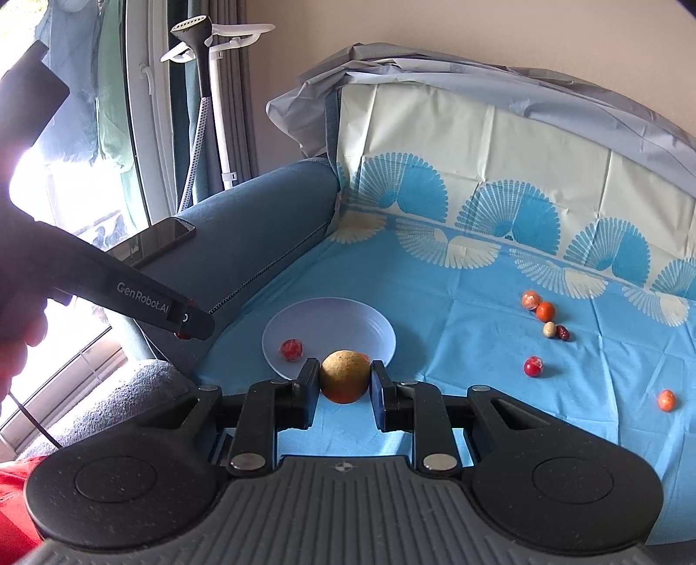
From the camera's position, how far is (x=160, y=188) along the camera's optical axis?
1.102 metres

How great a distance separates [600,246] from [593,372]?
40.1cm

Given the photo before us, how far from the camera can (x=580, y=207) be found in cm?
63.0

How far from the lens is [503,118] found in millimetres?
637

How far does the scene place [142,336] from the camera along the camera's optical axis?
1.284 feet

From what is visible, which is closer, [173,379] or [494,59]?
[173,379]

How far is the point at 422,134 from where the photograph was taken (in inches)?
28.80

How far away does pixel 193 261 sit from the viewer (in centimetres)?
46.6

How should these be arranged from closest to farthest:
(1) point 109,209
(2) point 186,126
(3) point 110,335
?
(2) point 186,126 → (3) point 110,335 → (1) point 109,209

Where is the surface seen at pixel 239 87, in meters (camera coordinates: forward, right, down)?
(0.965, -0.387, -0.738)

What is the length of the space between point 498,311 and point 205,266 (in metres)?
0.524

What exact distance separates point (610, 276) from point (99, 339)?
5.493 feet

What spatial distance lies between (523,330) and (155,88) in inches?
52.78

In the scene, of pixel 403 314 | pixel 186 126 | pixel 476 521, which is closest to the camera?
pixel 476 521

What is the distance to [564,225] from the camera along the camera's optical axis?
26.17 inches

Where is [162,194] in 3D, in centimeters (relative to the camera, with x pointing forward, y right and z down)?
(111.5, -73.7, -38.9)

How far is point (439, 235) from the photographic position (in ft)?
2.613

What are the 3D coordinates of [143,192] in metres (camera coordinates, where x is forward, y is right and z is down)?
(1.056, -0.791, -0.387)

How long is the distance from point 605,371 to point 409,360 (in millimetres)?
358

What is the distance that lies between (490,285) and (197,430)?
662 millimetres

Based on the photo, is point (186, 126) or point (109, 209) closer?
point (186, 126)

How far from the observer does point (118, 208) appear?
1.518 meters

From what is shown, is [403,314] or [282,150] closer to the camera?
[403,314]
